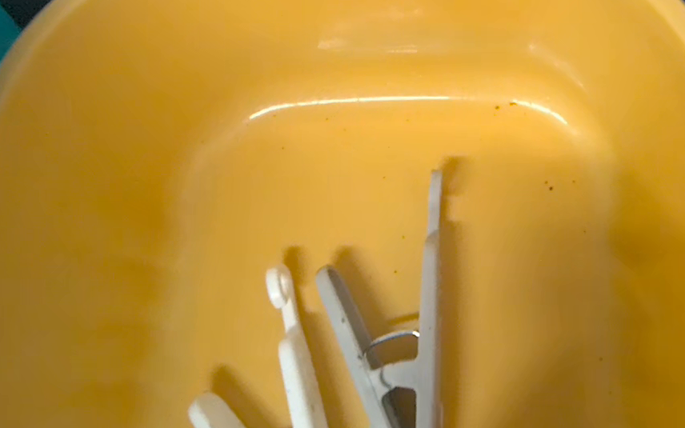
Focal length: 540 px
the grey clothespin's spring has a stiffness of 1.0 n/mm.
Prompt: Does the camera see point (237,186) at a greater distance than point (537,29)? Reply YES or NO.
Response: YES

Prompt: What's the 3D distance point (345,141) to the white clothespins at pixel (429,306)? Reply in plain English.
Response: Going straight from point (345,141) to the white clothespins at pixel (429,306) covers 5.7 centimeters.

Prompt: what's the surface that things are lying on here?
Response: they're lying in the bottom of a smooth yellow-orange plastic tub.

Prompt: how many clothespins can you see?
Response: there are two clothespins.

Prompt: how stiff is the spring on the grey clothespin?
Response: its spring stiffness is 1.0 n/mm.

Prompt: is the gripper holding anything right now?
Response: no, nothing can be seen in the gripper's grasp.

